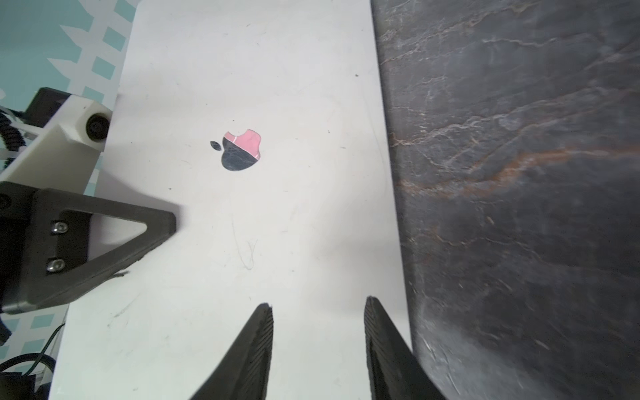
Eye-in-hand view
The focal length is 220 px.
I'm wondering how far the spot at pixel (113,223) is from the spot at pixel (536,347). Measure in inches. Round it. Approximately 10 inches.
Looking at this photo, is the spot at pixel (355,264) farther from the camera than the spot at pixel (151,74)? no
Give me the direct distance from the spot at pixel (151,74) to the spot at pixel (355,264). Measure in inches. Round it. I'd say 9 inches.
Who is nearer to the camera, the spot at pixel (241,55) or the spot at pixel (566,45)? The spot at pixel (566,45) is nearer.
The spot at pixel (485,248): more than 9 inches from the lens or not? no
